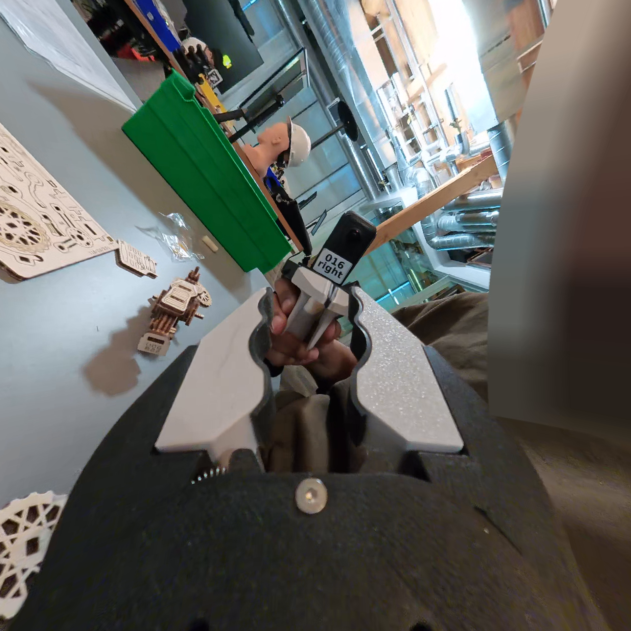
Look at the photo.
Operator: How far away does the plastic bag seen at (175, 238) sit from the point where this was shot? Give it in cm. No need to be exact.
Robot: 30 cm
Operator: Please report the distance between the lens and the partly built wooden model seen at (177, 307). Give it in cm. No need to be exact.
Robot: 17 cm
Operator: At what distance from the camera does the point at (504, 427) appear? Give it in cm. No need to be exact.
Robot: 21 cm
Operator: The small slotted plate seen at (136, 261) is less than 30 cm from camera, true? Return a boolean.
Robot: True
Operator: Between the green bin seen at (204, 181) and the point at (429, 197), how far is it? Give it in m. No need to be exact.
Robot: 2.93 m
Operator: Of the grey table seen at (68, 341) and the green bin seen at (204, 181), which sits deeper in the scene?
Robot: The green bin
